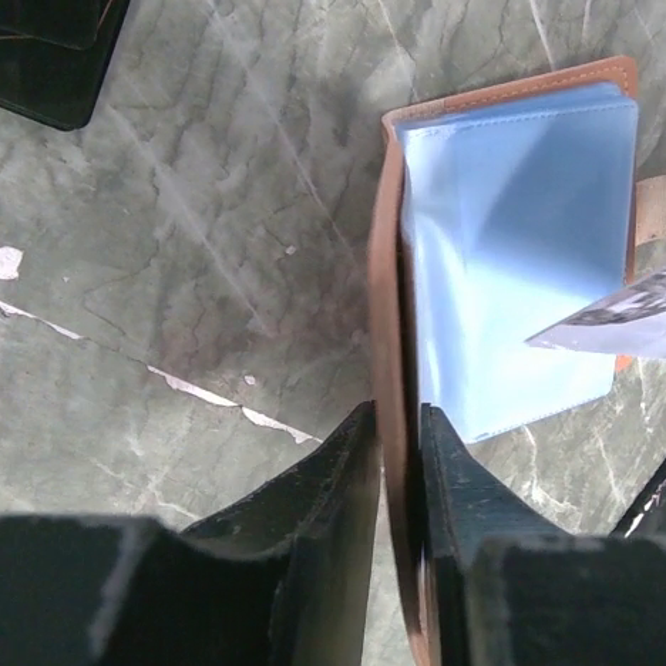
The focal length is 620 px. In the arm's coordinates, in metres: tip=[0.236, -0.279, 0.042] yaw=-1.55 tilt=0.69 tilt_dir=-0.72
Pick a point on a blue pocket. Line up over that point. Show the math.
Blue pocket: at (517, 198)
Going straight down, the gripper lands at: (347, 366)
Offset right in the image ≈ 0.041 m
Offset up in the image ≈ 0.047 m
Image right, in the arm's axes = (cos(yaw), sin(yaw)) = (cos(-1.55), sin(-1.55)) = (0.021, -1.000)
Image up, in the arm's axes = (-sin(yaw), cos(yaw)) = (1.000, 0.021)
Move = offset right · image right + offset up · image up = 0.041 · (0.021, -1.000) + 0.047 · (1.000, 0.021) = (0.048, -0.040) m
Goal = tip + move = (0.236, -0.279) + (0.048, -0.040) = (0.284, -0.319) m
Distance to move = √(0.048² + (-0.040)²) = 0.062 m
Lined up already (within 0.02 m)? 0.062 ≥ 0.02, so no
